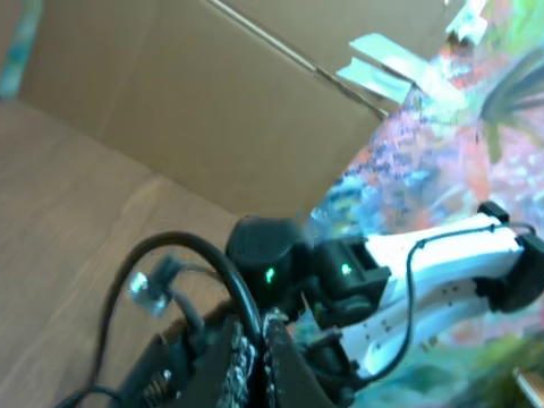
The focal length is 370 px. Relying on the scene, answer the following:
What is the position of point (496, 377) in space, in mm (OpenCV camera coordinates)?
(852, 659, 1406)

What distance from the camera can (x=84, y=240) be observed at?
2.098ft

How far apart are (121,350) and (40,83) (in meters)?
0.704

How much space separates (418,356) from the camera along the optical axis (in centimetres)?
134.0

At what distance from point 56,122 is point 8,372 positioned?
2.161 feet

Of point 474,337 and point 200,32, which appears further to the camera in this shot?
point 474,337

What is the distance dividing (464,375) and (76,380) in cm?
142.1

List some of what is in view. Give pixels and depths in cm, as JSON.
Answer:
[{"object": "cardboard wall", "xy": [180, 102], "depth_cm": 89.8}]

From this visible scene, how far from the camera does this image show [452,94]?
0.922 m

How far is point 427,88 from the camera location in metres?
0.914

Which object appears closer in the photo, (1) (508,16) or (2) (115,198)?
(2) (115,198)

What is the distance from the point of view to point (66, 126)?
90.1cm

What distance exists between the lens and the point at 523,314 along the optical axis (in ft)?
4.125

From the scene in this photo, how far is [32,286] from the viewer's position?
0.514 metres

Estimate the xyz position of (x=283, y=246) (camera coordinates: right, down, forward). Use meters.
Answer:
(0.010, 0.038, 0.331)

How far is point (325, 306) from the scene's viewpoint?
361mm

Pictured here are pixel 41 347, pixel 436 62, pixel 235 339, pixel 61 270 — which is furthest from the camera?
pixel 436 62

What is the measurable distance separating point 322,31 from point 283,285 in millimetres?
690
